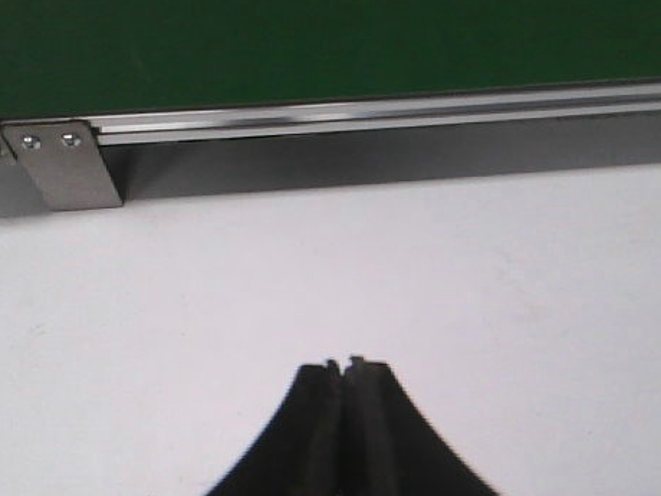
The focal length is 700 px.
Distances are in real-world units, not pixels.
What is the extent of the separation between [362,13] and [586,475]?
0.715 feet

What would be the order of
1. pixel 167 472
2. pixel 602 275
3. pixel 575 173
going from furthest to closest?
1. pixel 575 173
2. pixel 602 275
3. pixel 167 472

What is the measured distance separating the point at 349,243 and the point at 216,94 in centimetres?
9.8

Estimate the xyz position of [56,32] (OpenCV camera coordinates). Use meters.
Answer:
(-0.112, -0.088, 0.292)

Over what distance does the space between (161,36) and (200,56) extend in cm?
1.8

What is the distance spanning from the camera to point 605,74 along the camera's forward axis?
30.7cm

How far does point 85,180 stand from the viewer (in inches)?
12.66

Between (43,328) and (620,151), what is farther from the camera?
(620,151)

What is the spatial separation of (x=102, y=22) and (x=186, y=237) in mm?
103

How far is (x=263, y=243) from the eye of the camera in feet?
1.122

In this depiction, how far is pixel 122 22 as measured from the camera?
11.54 inches

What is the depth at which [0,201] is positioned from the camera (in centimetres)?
34.5

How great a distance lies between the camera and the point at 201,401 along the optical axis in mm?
308

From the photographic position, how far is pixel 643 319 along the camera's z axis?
1.089 feet

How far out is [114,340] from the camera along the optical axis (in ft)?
1.042

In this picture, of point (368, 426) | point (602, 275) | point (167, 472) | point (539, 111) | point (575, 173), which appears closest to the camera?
point (368, 426)

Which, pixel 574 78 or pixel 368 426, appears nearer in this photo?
pixel 368 426

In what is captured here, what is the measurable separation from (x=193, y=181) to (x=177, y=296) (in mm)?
62

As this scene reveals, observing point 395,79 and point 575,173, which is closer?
point 395,79

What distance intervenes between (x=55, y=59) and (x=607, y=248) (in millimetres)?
267

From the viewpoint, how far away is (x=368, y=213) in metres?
0.352

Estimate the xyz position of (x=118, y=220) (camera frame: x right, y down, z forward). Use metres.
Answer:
(-0.102, -0.013, 0.343)

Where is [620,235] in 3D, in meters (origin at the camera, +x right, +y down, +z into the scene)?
(0.145, -0.006, 0.352)
